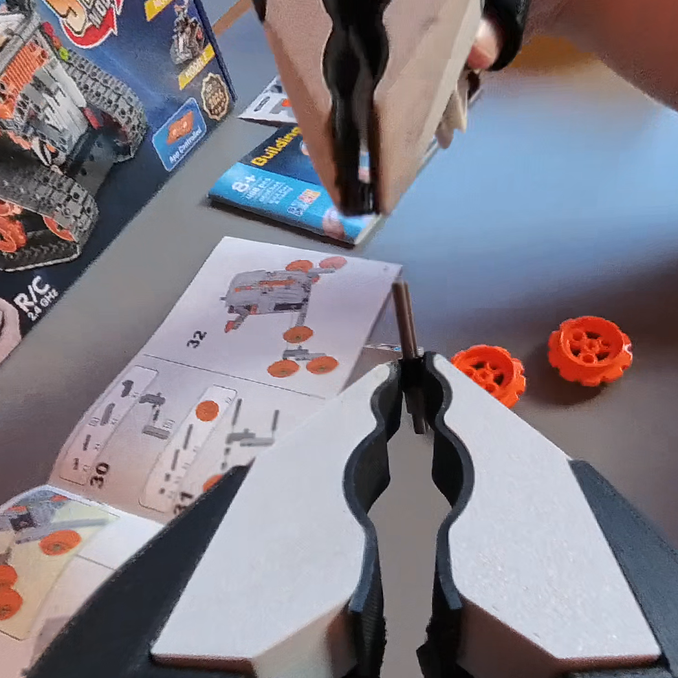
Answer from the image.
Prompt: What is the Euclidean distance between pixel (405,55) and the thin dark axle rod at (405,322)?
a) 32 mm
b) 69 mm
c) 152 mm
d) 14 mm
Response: b

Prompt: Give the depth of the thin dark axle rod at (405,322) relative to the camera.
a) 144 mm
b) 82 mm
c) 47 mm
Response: a

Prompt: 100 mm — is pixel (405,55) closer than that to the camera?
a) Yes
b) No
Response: b

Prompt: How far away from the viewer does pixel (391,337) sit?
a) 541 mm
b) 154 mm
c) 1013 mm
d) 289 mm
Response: d

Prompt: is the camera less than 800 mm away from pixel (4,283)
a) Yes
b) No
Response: a

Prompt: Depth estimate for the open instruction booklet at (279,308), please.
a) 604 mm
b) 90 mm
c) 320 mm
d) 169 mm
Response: c

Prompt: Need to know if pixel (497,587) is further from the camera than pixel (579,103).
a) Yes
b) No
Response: b

